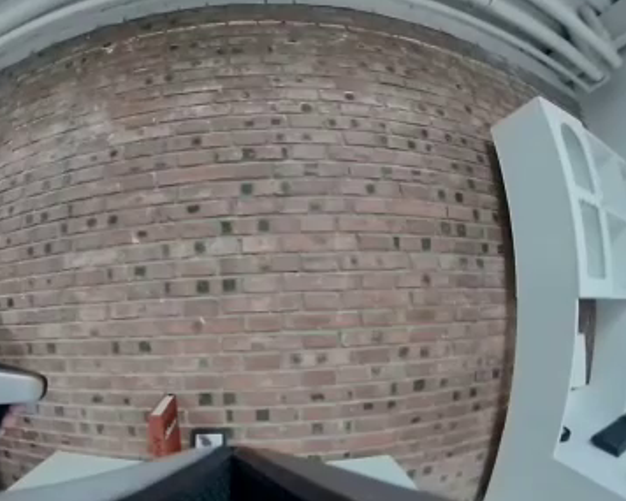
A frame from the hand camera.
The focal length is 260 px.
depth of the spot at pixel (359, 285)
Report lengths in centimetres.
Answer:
83.5 centimetres or so.
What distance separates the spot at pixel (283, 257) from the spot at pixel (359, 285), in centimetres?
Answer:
24.7 centimetres or so.
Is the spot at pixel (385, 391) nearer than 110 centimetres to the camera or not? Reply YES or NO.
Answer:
YES
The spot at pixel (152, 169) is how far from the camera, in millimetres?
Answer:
Roughly 751 millimetres.
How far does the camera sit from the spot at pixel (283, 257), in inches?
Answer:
It's roughly 31.3 inches from the lens.
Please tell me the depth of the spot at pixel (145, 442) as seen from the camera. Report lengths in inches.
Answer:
Its depth is about 23.0 inches.
